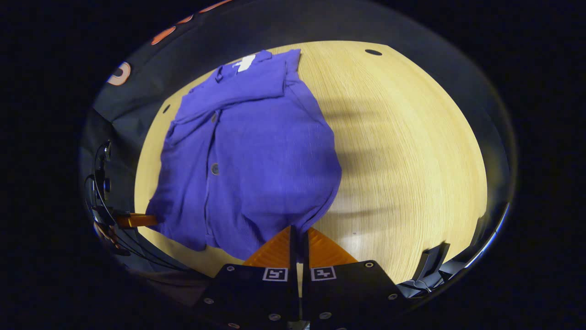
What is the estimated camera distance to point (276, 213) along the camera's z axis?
17.3 cm

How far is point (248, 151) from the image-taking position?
0.208 meters

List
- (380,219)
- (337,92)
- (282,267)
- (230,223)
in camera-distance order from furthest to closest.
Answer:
(337,92), (230,223), (380,219), (282,267)

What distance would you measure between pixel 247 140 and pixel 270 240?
6.46 inches

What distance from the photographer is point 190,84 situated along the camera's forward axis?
1.445 feet

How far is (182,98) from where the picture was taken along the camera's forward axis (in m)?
0.351

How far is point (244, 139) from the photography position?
0.710ft

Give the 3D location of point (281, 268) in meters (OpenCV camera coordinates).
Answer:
(-0.008, 0.067, 0.069)

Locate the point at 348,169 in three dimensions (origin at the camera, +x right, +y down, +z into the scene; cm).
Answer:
(6.9, 0.1, 18.1)

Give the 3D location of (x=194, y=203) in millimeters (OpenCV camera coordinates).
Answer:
(-170, 66, 204)

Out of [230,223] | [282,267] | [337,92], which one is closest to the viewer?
[282,267]

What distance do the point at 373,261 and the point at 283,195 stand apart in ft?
0.435

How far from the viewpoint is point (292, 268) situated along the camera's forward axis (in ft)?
0.247

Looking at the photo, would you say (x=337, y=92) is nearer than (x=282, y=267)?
No

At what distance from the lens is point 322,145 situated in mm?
190

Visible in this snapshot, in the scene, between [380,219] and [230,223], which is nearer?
[380,219]

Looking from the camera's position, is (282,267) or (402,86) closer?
(282,267)

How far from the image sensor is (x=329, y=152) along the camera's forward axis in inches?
7.31

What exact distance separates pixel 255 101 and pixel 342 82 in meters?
0.174

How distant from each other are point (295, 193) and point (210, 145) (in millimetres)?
178

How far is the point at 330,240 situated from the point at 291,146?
13.9cm

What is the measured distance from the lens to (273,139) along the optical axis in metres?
0.207

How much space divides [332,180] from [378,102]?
177 mm
